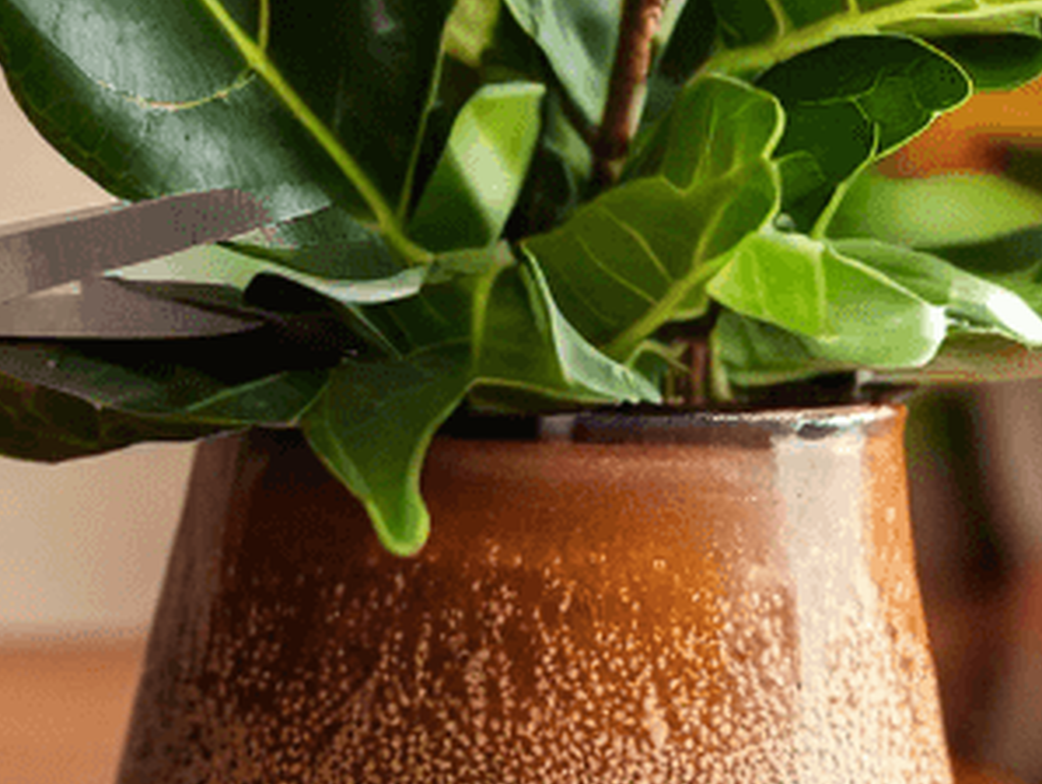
From the camera, how far is the pot rim at (683,421)?
(1) 0.92m
(2) 0.45m
(2) 0.45m
